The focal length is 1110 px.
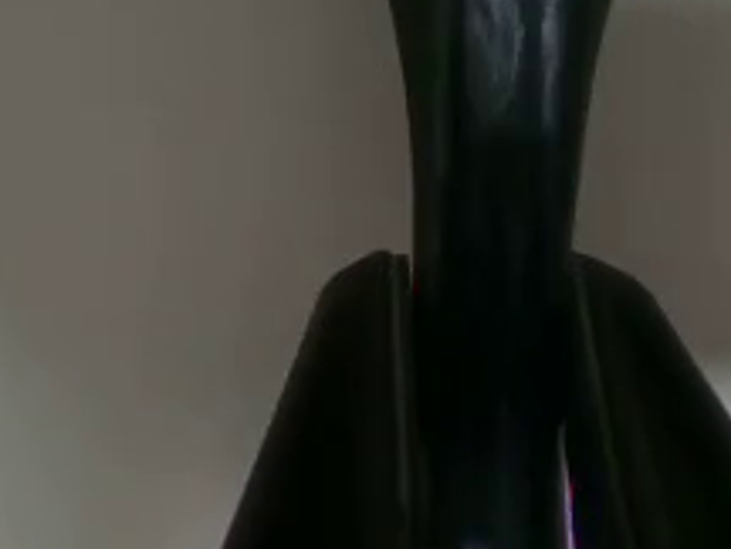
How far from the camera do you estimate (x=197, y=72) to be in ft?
0.452

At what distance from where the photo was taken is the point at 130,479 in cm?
15.5

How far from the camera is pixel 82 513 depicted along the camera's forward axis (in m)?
0.156

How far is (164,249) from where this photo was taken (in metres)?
0.145

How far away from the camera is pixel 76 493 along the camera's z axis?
0.155m
